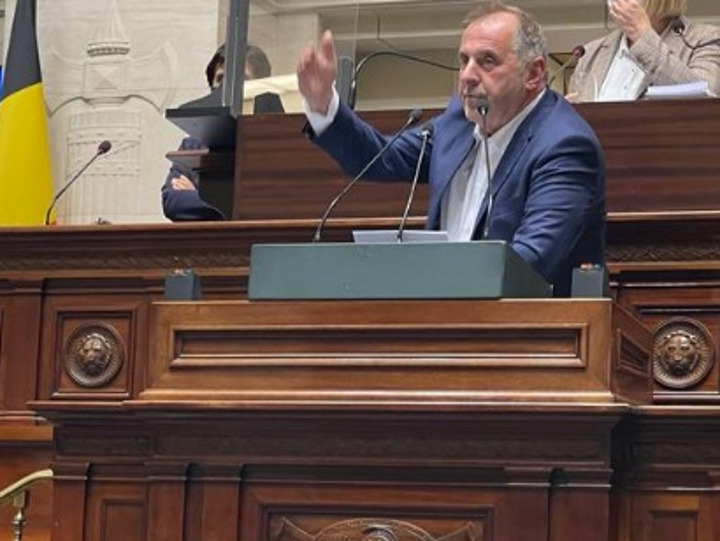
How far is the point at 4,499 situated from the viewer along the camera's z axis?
4.84m

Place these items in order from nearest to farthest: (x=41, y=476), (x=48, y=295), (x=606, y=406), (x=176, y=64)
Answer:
(x=606, y=406) → (x=41, y=476) → (x=48, y=295) → (x=176, y=64)

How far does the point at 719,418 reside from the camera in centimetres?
404

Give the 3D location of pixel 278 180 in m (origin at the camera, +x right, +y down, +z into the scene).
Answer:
(-0.23, -0.25, 5.85)

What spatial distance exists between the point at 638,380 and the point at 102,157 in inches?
193

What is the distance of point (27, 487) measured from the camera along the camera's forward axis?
4.82 metres

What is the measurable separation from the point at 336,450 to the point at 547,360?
460 millimetres

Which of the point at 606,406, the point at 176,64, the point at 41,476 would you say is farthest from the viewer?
the point at 176,64

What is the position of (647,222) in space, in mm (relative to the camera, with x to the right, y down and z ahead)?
(730, -123, 5296)

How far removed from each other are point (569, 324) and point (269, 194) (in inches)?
78.5

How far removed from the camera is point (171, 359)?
4.30 m

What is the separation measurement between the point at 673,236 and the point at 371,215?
0.86 m

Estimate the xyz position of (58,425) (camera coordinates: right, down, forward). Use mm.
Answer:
(-646, 334, 4484)

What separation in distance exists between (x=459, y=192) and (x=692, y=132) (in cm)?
97

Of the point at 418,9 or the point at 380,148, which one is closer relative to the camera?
the point at 380,148

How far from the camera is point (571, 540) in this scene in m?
3.96

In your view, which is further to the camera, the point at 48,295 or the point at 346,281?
the point at 48,295

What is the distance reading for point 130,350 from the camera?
5.73m

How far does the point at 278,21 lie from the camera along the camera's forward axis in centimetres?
639

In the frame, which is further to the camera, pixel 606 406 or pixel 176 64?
pixel 176 64

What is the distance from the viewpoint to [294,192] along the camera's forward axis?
581 centimetres

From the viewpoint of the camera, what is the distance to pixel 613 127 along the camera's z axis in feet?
17.9

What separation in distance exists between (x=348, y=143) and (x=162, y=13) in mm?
4149
